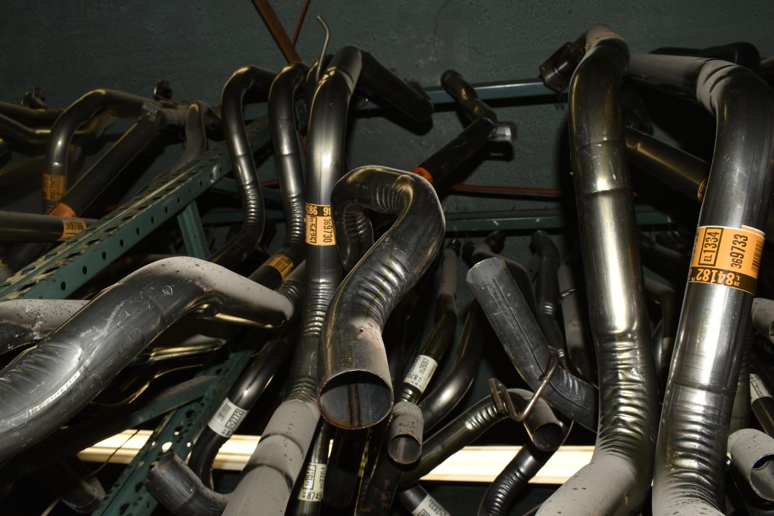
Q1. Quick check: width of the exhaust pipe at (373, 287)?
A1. Probably around 5 centimetres.

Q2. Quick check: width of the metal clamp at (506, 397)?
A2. Probably around 5 centimetres.

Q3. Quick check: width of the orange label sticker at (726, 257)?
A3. Probably around 6 centimetres.

